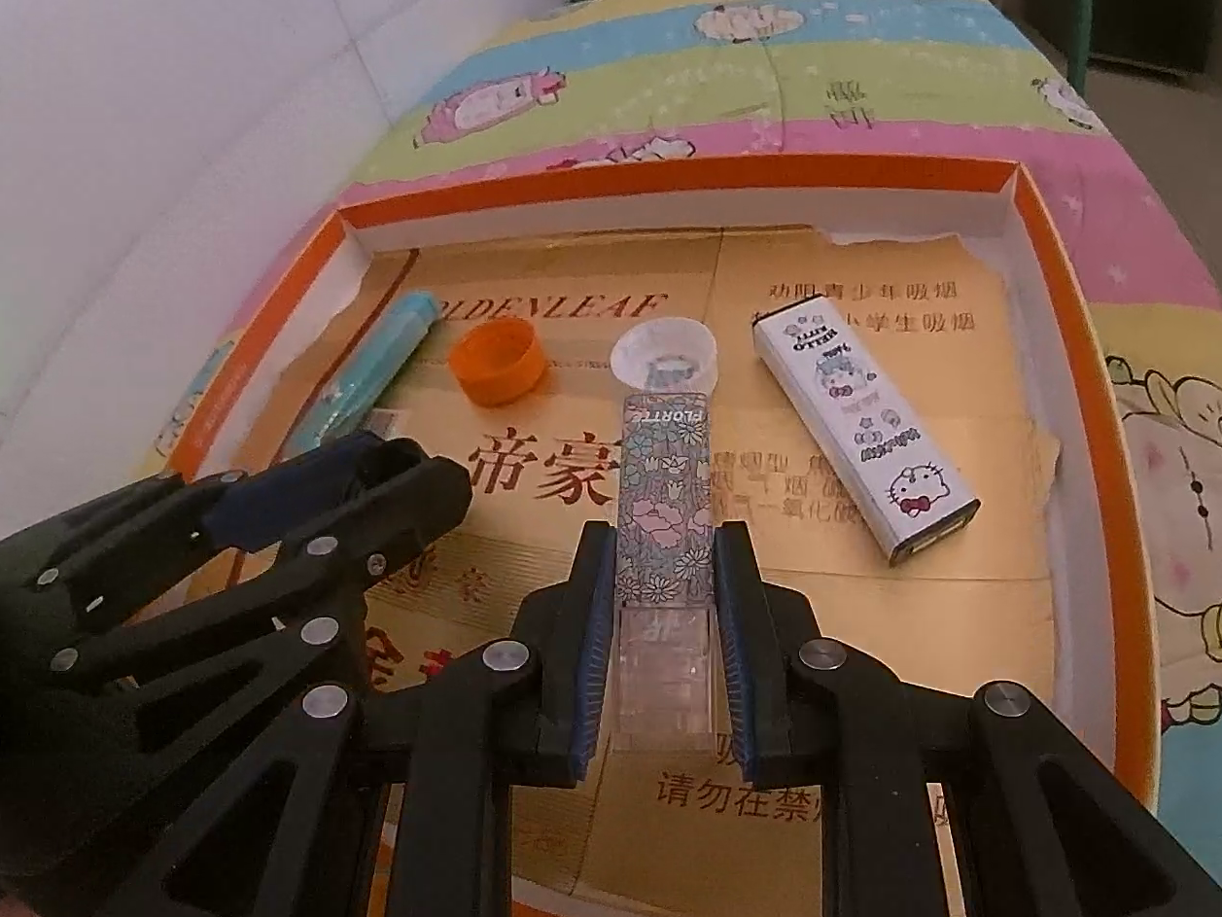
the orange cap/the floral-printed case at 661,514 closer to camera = floral-printed case
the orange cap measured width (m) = 0.029
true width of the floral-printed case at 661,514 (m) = 0.019
